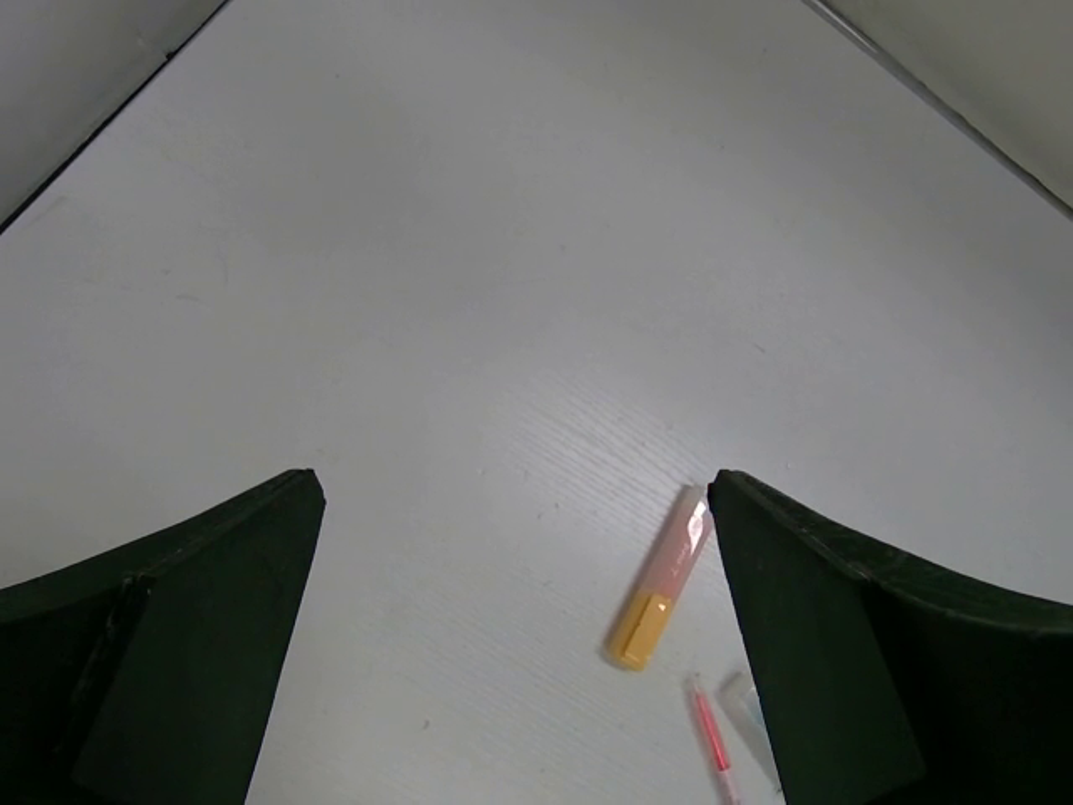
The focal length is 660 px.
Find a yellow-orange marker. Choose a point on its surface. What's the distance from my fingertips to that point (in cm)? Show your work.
Where the fingertips would meet: pixel (515, 483), depth ≈ 14.9 cm
Yellow-orange marker: pixel (639, 629), depth ≈ 37.8 cm
Ahead = object depth − fingertip depth = 37.8 − 14.9 = 22.9 cm
Right of the fingertips ≈ 6.3 cm
Down from the fingertips ≈ 10.9 cm
Straight-line distance = √(ahead² + right² + down²) = √(22.9² + 6.3² + 10.9²) = 26.1 cm
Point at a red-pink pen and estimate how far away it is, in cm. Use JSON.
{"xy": [721, 762], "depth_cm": 38.4}
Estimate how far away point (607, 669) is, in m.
0.38
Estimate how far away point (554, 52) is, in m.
0.44
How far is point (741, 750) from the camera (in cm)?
39.0
